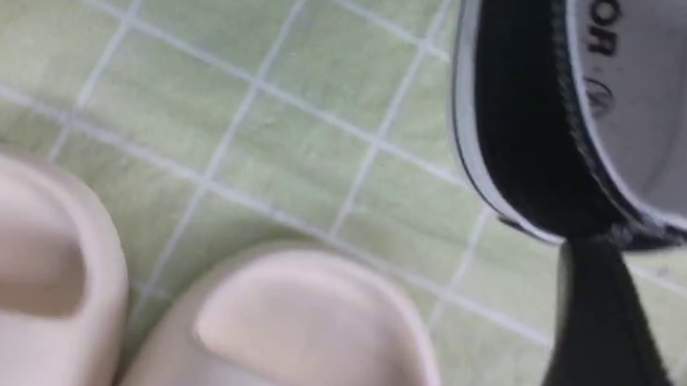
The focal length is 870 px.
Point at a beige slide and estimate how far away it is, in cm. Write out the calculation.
Position in the image: (290, 348)
Edge pixels: (148, 338), (428, 338)
Apparent size = 428 - 148 = 280 px
Real size ≈ 9.1 cm
Depth = focal length · real size / apparent size = 870 · 9.1 / 280 = 28.3 cm
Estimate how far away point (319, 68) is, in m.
0.31
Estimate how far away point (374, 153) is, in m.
0.32
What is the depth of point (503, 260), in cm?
32.7
